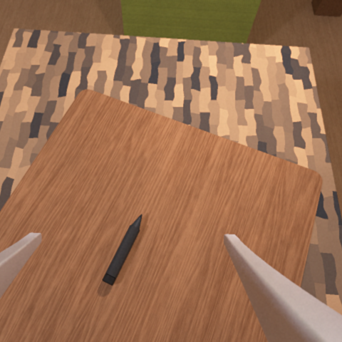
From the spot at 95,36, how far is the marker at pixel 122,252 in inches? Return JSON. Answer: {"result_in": 17.0}
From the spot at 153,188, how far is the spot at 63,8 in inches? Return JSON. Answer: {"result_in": 65.7}
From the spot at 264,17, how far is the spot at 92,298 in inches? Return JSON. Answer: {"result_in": 72.2}
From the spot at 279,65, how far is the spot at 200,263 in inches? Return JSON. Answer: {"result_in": 16.1}
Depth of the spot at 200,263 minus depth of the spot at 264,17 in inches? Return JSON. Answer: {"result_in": -52.9}
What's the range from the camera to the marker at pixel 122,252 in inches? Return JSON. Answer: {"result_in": 16.6}
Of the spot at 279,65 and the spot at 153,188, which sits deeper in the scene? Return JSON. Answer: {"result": "spot at 279,65"}
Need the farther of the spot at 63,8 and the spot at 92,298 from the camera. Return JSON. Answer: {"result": "spot at 63,8"}
